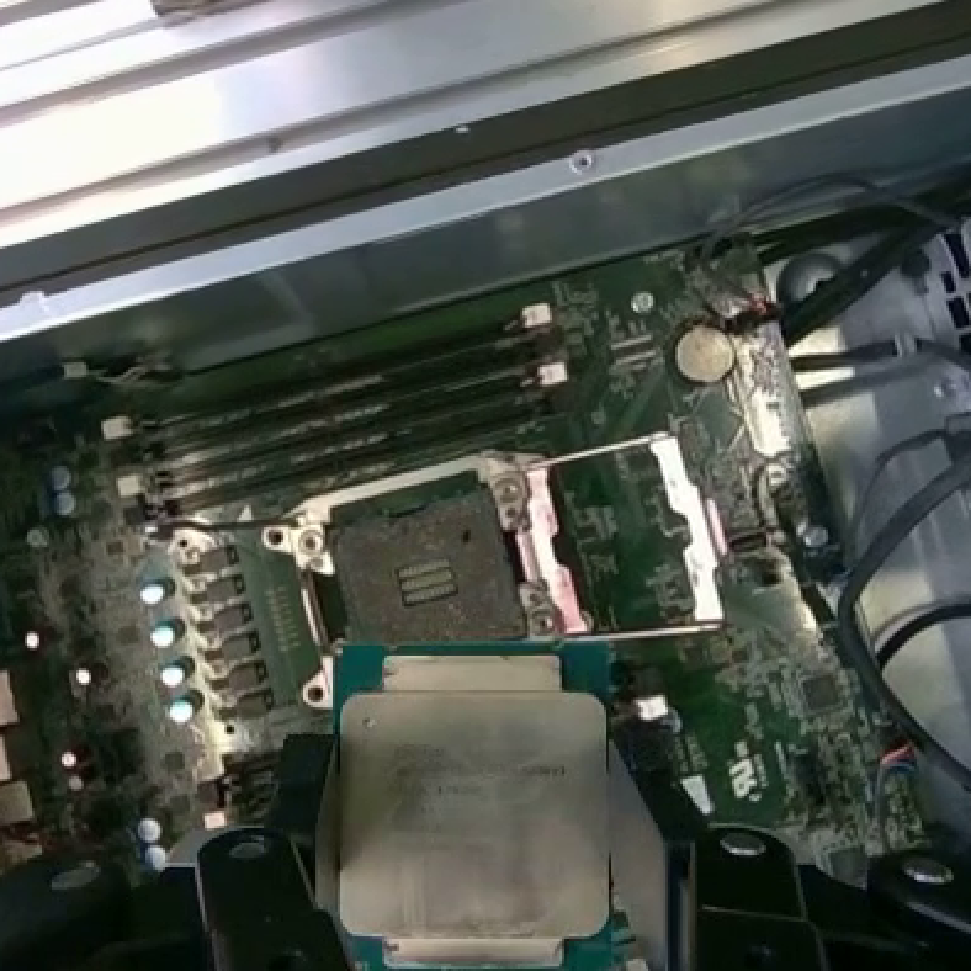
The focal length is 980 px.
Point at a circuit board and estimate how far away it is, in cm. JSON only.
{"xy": [572, 457], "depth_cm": 34.0}
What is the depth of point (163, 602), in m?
0.339
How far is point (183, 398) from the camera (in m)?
0.345
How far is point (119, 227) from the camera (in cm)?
19.9
